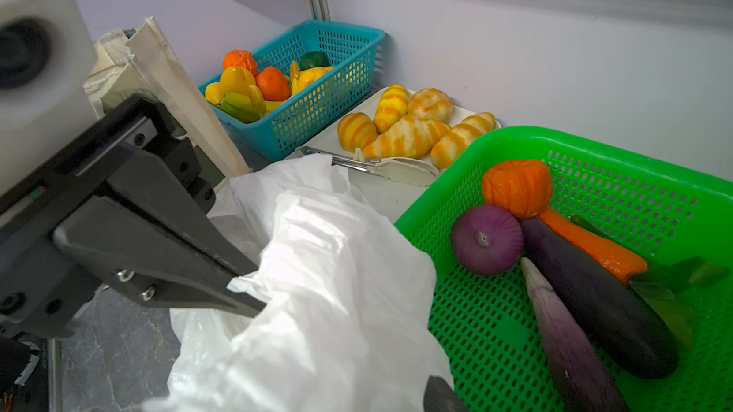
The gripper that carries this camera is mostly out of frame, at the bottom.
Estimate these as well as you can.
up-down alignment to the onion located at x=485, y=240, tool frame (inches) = 2.7 down
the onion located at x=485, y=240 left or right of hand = right
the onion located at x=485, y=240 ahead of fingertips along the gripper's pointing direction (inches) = 8.3
